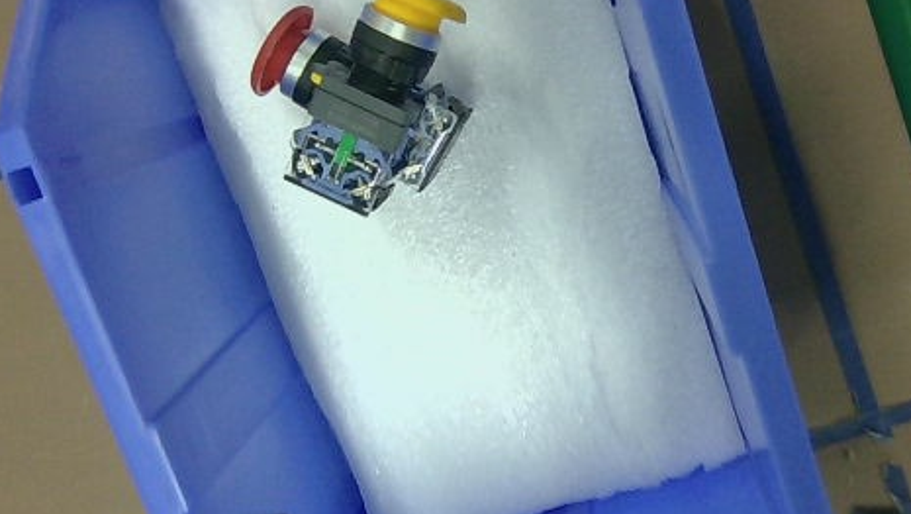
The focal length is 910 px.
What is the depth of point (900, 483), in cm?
41.2
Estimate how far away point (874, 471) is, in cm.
41.1
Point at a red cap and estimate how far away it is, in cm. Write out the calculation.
Position in the image: (279, 48)
Edge pixels: (255, 90), (303, 7)
Span in pixels = √((303 − 255)² + (90 − 7)²) = 96 px
True span ≈ 3.5 cm
Depth = focal length × true span / span in pixels = 910 × 3.5 / 96 = 33.2 cm
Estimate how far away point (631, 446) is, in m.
0.38
